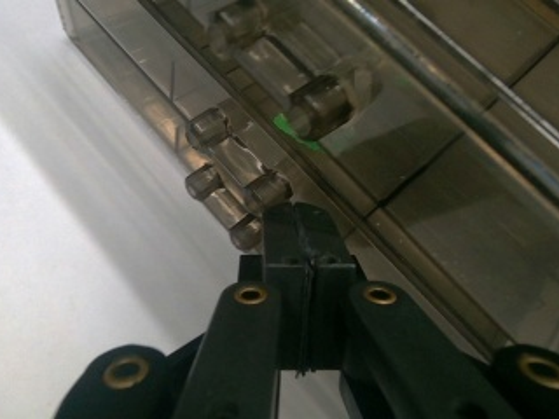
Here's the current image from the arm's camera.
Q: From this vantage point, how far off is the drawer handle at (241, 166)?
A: ~98 millimeters.
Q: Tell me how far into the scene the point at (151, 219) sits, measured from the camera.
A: ~146 millimeters.
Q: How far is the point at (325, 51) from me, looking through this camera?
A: ~74 millimeters.
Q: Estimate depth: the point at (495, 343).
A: ~74 millimeters.
